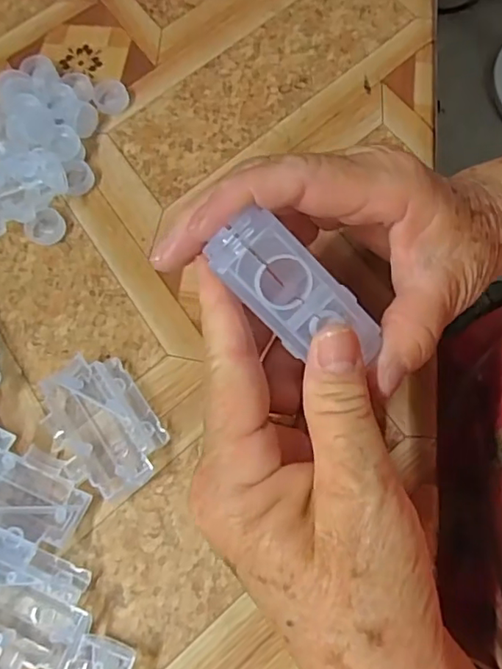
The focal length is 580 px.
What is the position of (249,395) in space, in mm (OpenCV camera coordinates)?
(0, 20, 191)

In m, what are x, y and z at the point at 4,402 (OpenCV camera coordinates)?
(-0.122, 0.033, 0.303)

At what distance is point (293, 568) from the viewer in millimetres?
168

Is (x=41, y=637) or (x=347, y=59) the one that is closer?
(x=41, y=637)

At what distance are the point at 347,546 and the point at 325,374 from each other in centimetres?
5.1

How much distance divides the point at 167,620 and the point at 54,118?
0.914ft

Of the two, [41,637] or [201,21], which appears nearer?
[41,637]

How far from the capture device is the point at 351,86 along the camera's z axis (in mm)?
342

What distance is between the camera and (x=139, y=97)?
36.1cm

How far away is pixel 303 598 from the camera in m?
0.166

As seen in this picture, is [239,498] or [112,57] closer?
[239,498]

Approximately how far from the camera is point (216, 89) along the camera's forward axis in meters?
0.355

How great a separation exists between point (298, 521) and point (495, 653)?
0.225 m

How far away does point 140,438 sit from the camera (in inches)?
10.96

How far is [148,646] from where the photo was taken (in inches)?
10.11

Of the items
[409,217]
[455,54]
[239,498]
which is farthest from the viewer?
[455,54]

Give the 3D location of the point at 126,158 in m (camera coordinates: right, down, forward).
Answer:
(-0.073, -0.105, 0.345)

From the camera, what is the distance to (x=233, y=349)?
7.67 inches

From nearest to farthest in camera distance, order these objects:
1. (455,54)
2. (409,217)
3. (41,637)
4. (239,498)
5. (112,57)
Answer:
1. (239,498)
2. (409,217)
3. (41,637)
4. (112,57)
5. (455,54)

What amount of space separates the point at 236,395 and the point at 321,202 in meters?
0.075

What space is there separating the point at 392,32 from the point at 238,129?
122 mm

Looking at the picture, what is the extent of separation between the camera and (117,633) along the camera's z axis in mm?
261

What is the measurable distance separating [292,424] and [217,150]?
0.185m
